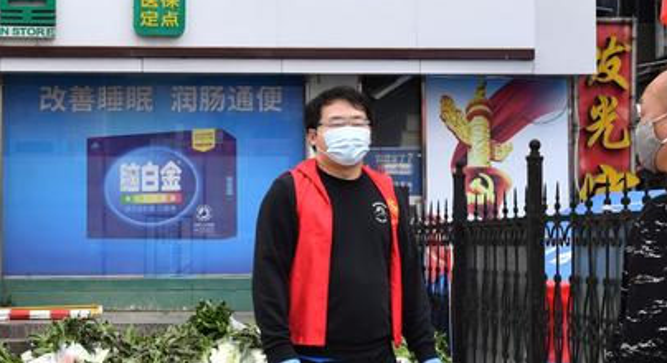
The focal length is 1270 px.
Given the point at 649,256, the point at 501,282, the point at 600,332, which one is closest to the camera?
the point at 649,256

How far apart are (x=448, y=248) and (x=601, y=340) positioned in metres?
3.39

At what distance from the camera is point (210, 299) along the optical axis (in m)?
14.1

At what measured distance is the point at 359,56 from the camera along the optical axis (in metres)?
13.9

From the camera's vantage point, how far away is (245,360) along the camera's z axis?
1080 cm

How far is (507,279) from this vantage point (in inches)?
313

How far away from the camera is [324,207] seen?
4.82 meters

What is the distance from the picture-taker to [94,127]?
13893 mm

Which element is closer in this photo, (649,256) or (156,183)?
(649,256)

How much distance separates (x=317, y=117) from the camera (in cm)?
506

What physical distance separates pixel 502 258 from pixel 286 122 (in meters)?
6.38

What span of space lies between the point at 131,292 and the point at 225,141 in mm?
1972

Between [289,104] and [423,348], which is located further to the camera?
[289,104]

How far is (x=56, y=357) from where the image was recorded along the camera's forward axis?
1003 cm

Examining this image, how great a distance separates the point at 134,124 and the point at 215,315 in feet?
10.8

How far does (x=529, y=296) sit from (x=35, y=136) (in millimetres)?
7812

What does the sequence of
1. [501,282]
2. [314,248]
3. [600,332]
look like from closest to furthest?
[314,248]
[600,332]
[501,282]

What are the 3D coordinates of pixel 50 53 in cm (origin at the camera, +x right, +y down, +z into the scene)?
(-302, -136, 1338)

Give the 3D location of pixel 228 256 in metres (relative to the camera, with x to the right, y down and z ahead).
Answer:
(-1.17, 0.84, 14.17)

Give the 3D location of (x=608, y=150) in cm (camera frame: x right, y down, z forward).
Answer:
(310, -35, 1454)

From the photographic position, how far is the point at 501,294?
26.7 feet

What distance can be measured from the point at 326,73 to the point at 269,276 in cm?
932

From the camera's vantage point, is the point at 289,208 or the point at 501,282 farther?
the point at 501,282
